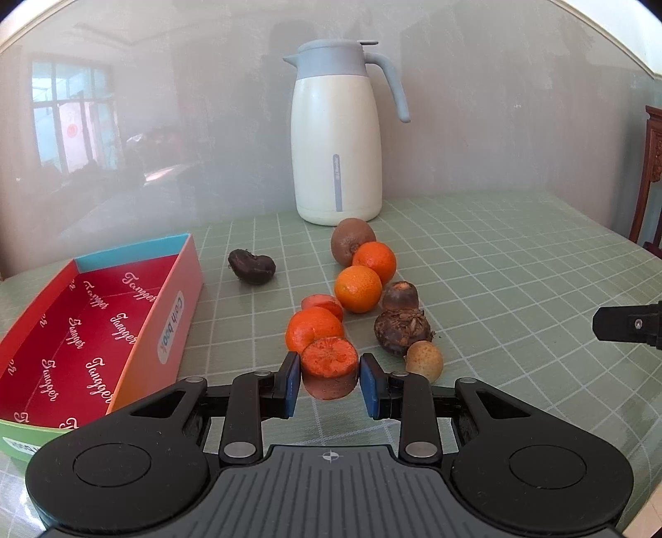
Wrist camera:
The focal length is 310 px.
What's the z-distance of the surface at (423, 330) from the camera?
It's roughly 0.202 m from the lens.
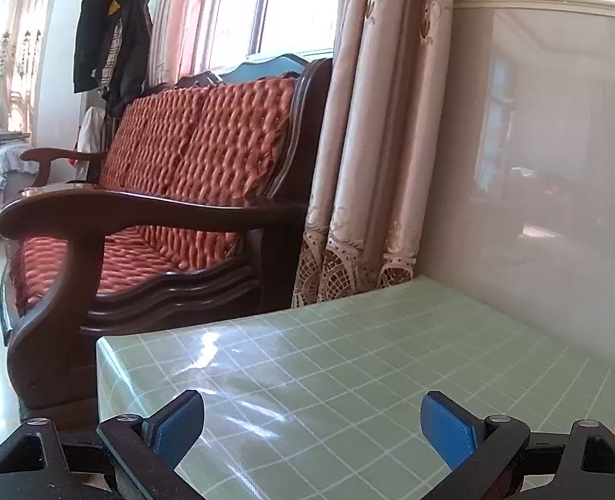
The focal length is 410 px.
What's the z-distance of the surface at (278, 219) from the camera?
It's roughly 0.758 m from the lens.
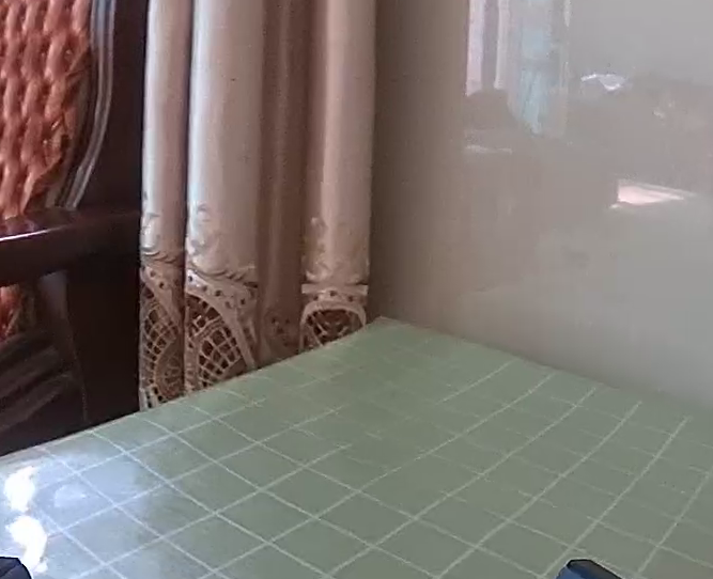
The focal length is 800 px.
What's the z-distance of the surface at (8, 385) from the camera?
It's roughly 0.727 m from the lens.
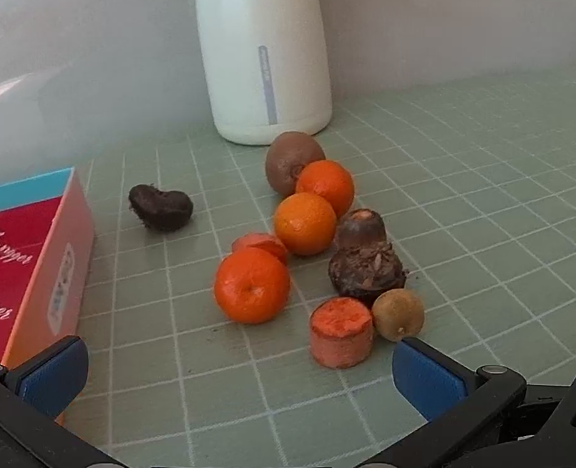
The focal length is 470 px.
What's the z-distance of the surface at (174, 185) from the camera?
It's roughly 0.404 m from the lens.
